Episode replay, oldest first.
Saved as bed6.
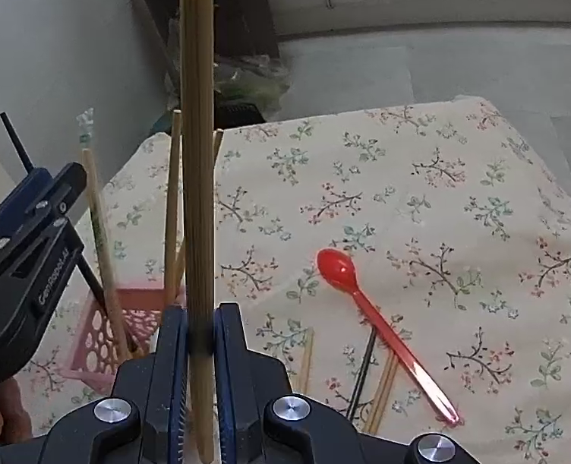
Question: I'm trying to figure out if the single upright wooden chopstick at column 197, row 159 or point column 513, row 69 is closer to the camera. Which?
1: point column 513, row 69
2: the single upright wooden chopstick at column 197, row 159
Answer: 2

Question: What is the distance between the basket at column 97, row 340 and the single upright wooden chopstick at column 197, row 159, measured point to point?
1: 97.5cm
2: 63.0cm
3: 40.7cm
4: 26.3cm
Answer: 4

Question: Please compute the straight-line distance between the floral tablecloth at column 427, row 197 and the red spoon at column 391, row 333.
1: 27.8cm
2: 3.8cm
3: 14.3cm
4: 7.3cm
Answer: 3

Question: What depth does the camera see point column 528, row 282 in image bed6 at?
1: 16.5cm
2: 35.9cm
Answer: 2

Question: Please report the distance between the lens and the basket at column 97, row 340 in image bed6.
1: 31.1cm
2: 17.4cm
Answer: 1

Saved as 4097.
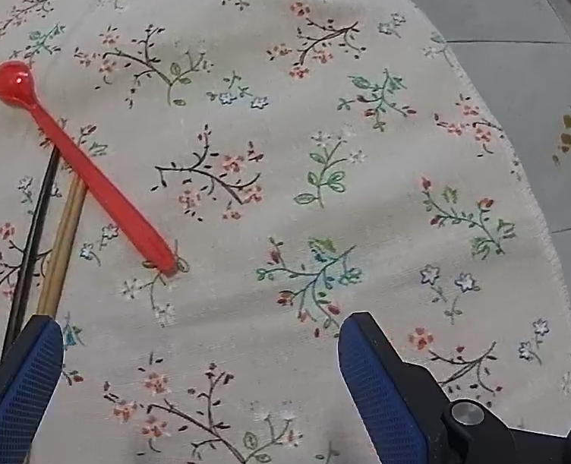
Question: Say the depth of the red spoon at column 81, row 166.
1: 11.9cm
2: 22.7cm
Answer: 2

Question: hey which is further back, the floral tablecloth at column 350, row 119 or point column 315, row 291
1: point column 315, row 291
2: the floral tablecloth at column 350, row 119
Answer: 2

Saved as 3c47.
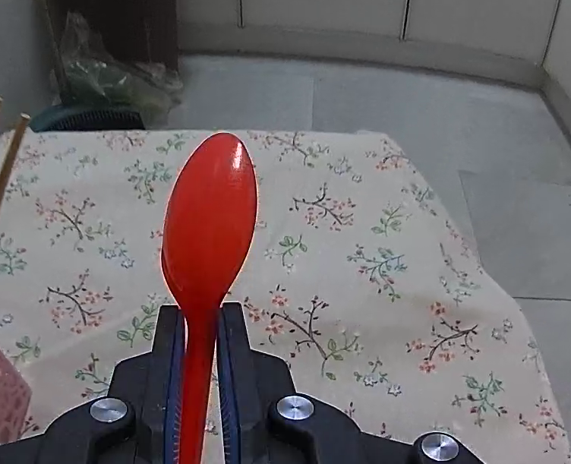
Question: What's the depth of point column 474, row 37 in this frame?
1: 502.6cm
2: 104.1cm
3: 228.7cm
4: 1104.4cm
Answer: 2

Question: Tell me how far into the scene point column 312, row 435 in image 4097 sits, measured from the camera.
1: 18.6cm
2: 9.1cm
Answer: 1

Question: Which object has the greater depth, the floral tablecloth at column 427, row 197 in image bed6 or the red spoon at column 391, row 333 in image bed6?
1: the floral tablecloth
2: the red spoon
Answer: 1

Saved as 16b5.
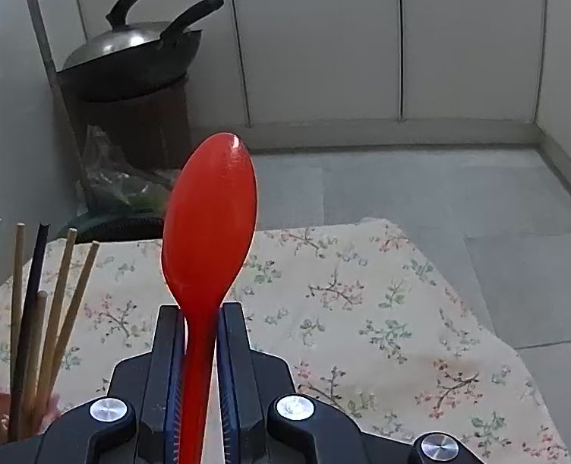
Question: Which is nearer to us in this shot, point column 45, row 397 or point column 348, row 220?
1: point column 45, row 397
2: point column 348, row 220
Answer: 1

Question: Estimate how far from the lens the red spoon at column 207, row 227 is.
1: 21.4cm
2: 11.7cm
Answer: 2

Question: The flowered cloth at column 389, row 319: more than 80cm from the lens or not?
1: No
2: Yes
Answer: 1

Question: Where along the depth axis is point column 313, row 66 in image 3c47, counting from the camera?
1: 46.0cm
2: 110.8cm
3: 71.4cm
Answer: 2

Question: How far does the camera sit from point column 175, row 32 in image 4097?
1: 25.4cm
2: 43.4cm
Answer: 1

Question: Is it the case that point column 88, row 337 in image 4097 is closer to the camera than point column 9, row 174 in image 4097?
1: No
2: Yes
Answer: 2

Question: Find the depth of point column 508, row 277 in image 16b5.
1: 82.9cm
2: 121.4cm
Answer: 1

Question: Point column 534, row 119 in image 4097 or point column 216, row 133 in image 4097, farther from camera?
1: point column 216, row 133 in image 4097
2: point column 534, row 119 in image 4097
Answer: 2

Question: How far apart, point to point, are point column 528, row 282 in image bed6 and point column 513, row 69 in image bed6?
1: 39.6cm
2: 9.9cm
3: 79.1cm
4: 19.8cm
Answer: 3

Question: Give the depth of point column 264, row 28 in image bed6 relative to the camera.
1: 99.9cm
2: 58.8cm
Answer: 1

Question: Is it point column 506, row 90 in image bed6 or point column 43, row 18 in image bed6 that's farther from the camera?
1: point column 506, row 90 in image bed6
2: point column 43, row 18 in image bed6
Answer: 1

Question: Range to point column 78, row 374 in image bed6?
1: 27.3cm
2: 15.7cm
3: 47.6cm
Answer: 1

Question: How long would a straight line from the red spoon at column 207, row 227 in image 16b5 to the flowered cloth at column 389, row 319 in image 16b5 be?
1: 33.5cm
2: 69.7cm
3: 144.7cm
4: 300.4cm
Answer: 1

